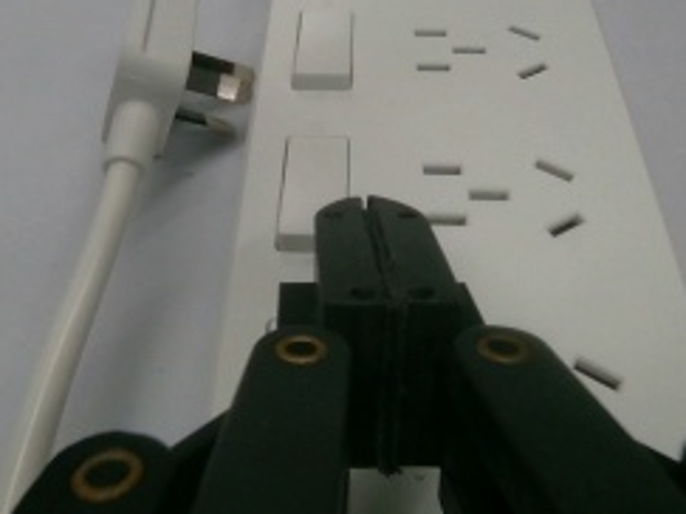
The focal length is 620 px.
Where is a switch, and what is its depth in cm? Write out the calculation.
Location: (323, 72)
Edge pixels: (297, 49), (351, 49)
Size in pixels = 351 - 297 = 54 px
Real size ≈ 1.3 cm
Distance = focal length × real size / size in pixels = 620 × 1.3 / 54 = 14.9 cm
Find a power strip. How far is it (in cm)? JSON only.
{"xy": [441, 100], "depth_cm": 14.1}
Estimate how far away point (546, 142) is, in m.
0.133
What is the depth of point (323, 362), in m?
0.068
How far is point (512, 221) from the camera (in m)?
0.122
